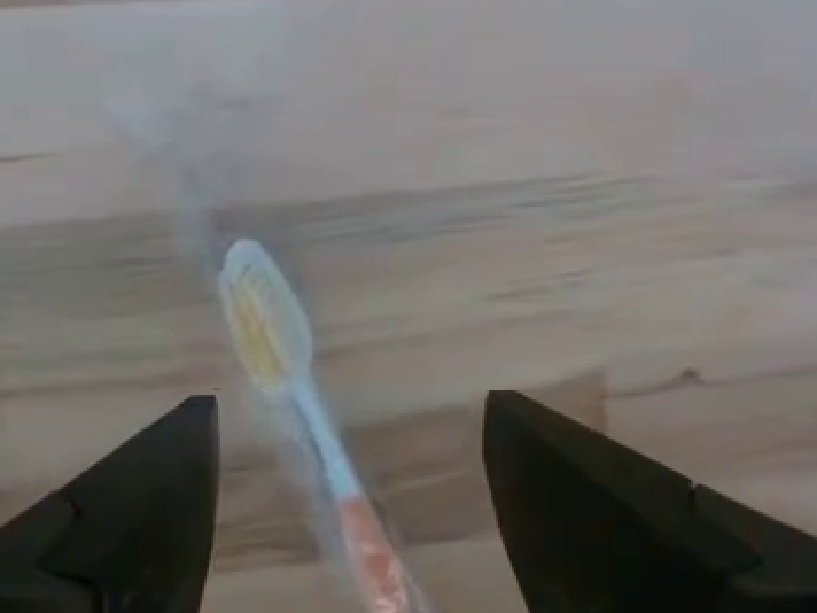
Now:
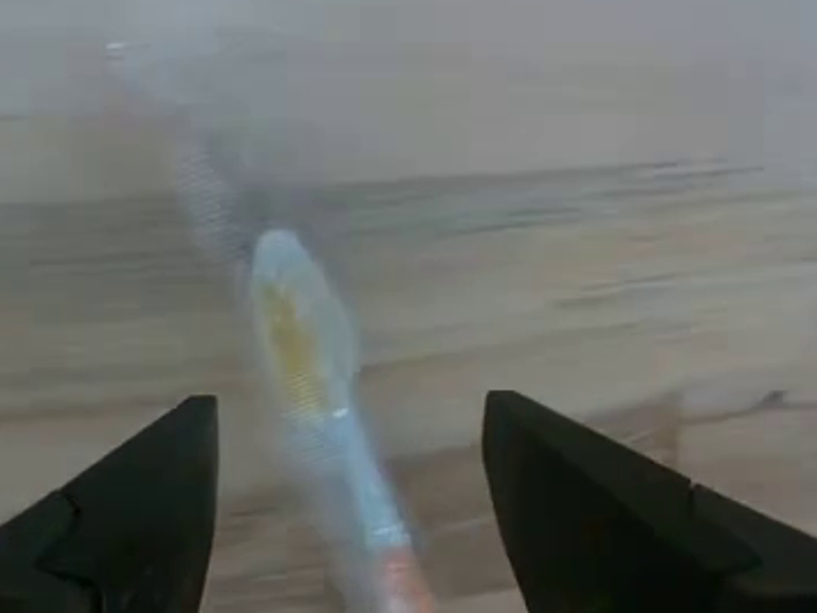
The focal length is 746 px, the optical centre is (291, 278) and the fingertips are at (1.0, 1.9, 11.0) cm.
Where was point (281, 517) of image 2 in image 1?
[263, 473]
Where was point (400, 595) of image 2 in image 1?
[365, 549]
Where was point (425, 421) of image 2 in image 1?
[381, 395]
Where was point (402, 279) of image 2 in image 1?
[352, 278]
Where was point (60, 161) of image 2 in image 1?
[77, 189]
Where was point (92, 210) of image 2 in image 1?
[100, 226]
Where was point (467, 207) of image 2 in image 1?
[404, 218]
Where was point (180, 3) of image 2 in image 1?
[169, 66]
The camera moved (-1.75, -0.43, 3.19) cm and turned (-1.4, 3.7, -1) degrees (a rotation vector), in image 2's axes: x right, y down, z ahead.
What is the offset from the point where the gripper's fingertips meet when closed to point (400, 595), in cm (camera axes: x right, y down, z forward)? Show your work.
In image 1: (365, 549)
Lens distortion: small
Without the rotation = (365, 549) rotated by (1.4, -3.7, 1) degrees = (312, 528)
Shift in x = 312 - 400 = -88 px
Pixels from centre = 312 - 291 = 21 px
Depth = (focal length × move right - pixels from centre × move ahead) / shift = (746 × (-1.75) - 21 × 3.19) / (-88) = (-1305.5 - 66.99) / (-88) = -1372.49 / (-88) = 15.6 cm
Right of the camera = (x - centre x) × depth / focal length = (400 - 291) × 15.6 / 746 = 2.3 cm
Down from the camera = (y - centre y) × depth / focal length = (595 - 278) × 15.6 / 746 = 6.6 cm
Offset = (right, down, depth) - fingertips = (2.3, 6.6, 15.6) - (1.0, 1.9, 11.0) = (1.3, 4.7, 4.6) cm
Is that point where the fingertips would close? no
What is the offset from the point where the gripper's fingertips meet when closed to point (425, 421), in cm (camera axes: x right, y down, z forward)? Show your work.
In image 1: (381, 395)
Lens distortion: small
Without the rotation = (381, 395) rotated by (1.4, -3.7, 1) degrees = (330, 377)
Shift in x = 330 - 425 = -95 px
Pixels from centre = 330 - 291 = 39 px
Depth = (focal length × move right - pixels from centre × move ahead) / shift = (746 × (-1.75) - 39 × 3.19) / (-95) = (-1305.5 - 124.41) / (-95) = -1429.91 / (-95) = 15.1 cm
Right of the camera = (x - centre x) × depth / focal length = (425 - 291) × 15.1 / 746 = 2.7 cm
Down from the camera = (y - centre y) × depth / focal length = (421 - 278) × 15.1 / 746 = 2.9 cm
Offset = (right, down, depth) - fingertips = (2.7, 2.9, 15.1) - (1.0, 1.9, 11.0) = (1.7, 1.0, 4.1) cm
Is that point where the fingertips would close? no
